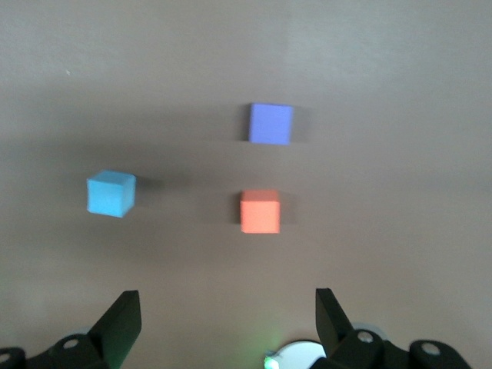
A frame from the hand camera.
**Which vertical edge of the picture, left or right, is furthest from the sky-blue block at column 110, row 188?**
right

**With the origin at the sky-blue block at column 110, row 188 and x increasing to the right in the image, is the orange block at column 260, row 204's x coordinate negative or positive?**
positive

